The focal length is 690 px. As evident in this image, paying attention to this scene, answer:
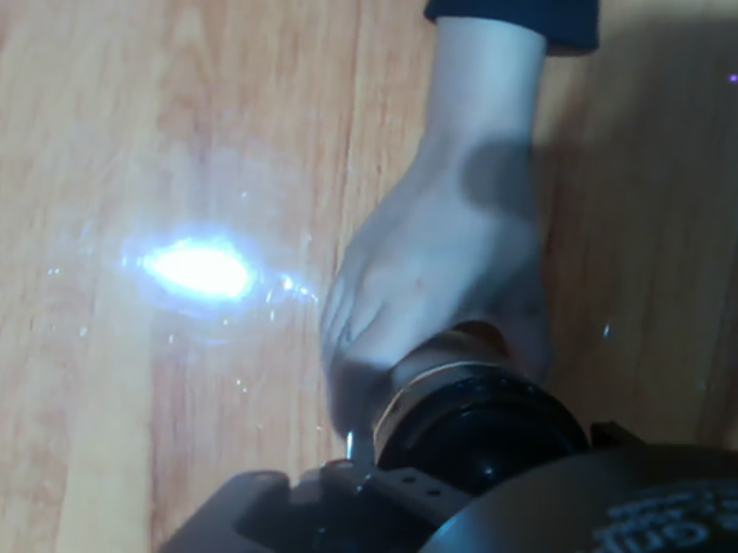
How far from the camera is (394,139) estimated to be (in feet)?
0.989

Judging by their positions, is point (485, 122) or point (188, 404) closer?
point (485, 122)

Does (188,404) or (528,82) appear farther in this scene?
(188,404)

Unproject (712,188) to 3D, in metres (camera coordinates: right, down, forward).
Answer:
(0.153, -0.039, 0.312)

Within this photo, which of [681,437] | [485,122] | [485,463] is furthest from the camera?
[681,437]

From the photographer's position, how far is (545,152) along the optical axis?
0.307m

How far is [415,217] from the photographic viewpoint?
265 mm

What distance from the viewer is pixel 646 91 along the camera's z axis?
0.307m

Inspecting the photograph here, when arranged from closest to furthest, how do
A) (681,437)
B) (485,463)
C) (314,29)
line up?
(485,463) < (314,29) < (681,437)

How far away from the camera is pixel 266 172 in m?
0.299

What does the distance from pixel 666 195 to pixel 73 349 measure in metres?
0.268

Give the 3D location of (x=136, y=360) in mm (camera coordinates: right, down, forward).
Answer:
(-101, 36, 301)

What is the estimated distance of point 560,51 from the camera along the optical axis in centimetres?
29.8

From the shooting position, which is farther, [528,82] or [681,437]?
[681,437]

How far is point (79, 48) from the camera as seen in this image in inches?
11.44

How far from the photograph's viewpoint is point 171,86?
294 mm

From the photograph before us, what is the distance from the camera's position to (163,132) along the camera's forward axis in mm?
295

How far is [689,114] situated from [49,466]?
320 millimetres

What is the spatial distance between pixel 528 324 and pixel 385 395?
0.211 ft

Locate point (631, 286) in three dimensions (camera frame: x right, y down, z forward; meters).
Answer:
(0.117, 0.004, 0.313)

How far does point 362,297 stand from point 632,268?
128mm

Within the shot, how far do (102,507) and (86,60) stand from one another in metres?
0.192

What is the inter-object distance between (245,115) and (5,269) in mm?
121
